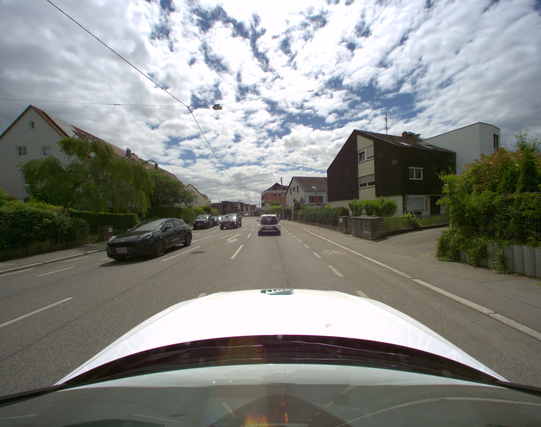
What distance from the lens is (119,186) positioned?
16.7 meters

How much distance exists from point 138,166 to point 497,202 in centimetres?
1737

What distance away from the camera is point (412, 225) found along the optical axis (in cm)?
1267

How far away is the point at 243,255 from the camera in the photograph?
24.4 ft

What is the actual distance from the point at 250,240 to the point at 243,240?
17.4 inches

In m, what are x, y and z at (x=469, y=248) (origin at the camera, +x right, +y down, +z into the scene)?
(5.03, 0.91, 5.22)

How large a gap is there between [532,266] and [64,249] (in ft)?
57.3

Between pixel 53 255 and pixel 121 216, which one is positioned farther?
pixel 121 216

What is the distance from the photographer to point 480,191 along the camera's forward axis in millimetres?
4914

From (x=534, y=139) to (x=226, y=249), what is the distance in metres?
12.4

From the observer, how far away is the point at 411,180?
18031 mm

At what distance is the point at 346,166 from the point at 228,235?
16547 mm

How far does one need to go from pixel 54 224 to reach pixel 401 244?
16275mm

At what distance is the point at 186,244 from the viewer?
415 inches

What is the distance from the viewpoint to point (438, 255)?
20.1 ft

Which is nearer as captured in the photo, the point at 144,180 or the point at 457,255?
the point at 457,255

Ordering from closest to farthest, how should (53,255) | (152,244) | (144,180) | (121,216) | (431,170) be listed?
1. (152,244)
2. (53,255)
3. (144,180)
4. (121,216)
5. (431,170)

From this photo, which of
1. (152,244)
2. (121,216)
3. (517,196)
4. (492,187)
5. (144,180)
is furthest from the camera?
(121,216)

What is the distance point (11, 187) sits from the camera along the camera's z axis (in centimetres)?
2164

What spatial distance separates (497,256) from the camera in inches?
179

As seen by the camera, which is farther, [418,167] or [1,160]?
[1,160]

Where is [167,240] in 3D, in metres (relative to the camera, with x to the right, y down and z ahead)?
(-4.45, 1.14, 8.42)

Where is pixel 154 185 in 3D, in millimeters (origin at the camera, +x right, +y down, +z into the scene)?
(-9111, -1999, 15455)
